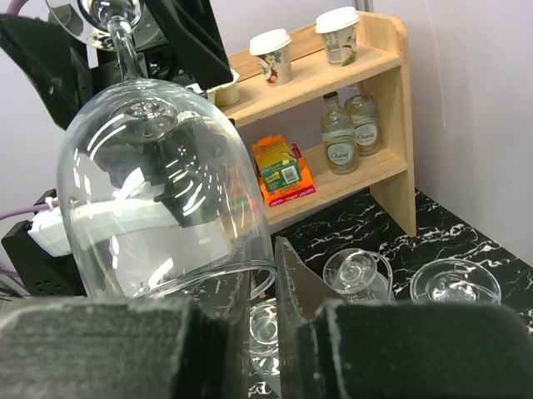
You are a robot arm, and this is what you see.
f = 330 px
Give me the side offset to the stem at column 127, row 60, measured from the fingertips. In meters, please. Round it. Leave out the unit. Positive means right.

-0.10

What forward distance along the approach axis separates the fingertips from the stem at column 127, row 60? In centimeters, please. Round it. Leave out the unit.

14

